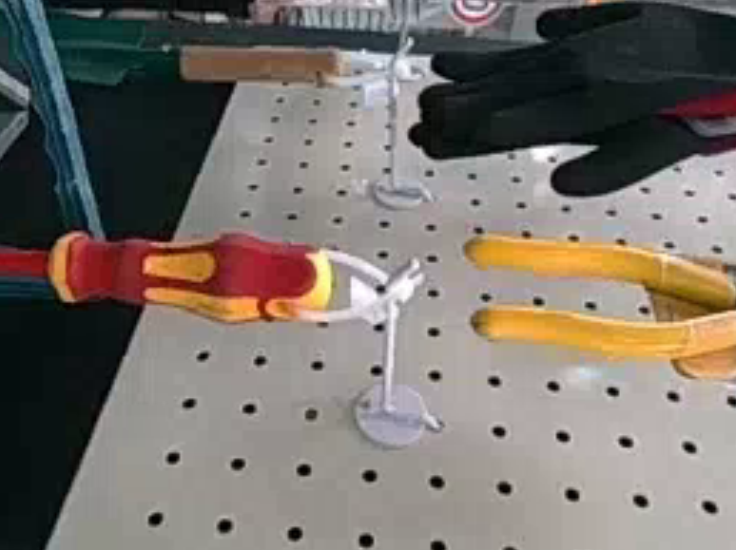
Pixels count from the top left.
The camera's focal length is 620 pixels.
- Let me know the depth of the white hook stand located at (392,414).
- ~286 mm.
